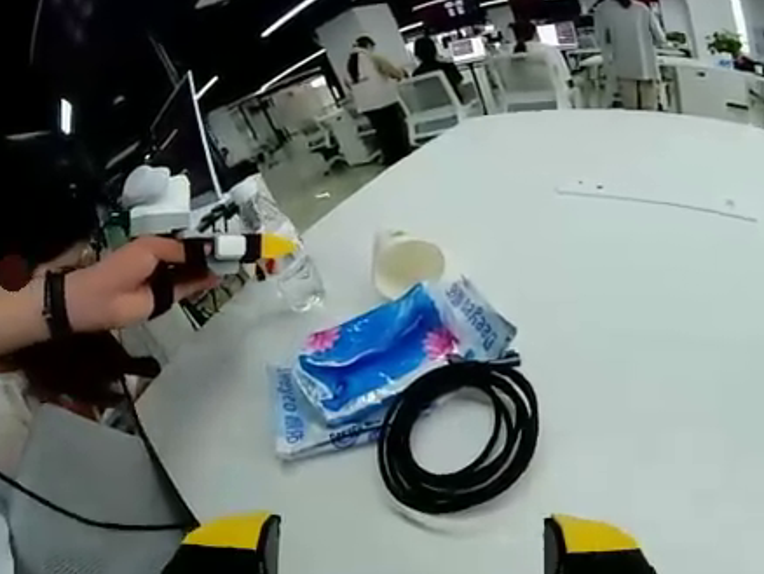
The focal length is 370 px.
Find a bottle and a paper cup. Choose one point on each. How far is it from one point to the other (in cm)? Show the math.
Bottle: at (297, 276), depth ~ 41.7 cm
Paper cup: at (405, 259), depth ~ 37.1 cm
Difference across the image ~ 12.7 cm
Depth difference = 41.7 - 37.1 = 4.6 cm
Distance = sqrt(difference across the image**2 + depth difference**2) = sqrt(12.7**2 + 4.6**2) = 13.5 cm
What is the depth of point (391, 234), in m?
0.385
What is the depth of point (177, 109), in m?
0.463
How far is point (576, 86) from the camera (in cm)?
209.7
